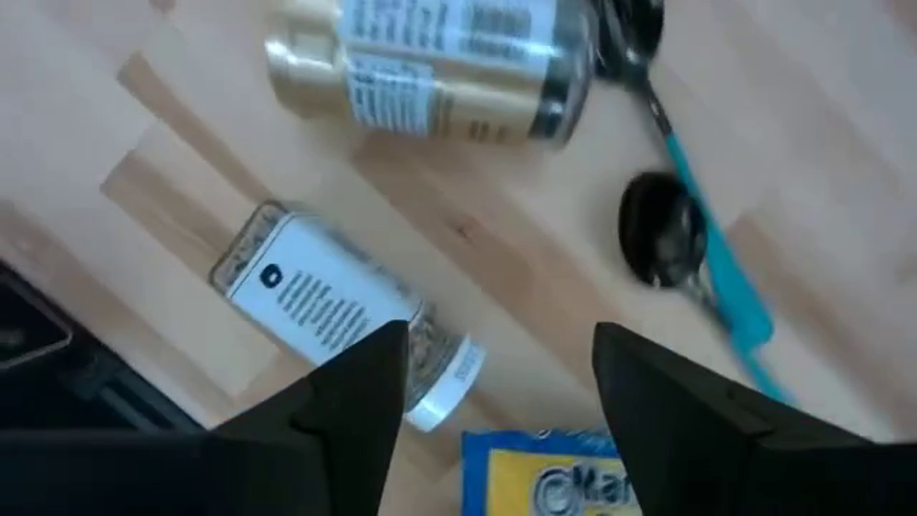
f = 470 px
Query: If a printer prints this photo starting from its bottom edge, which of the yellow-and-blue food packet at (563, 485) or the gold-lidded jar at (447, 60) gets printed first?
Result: The yellow-and-blue food packet
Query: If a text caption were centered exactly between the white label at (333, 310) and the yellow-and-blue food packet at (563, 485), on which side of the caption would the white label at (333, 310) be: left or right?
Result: Left
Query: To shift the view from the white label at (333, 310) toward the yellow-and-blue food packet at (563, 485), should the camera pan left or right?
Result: Right
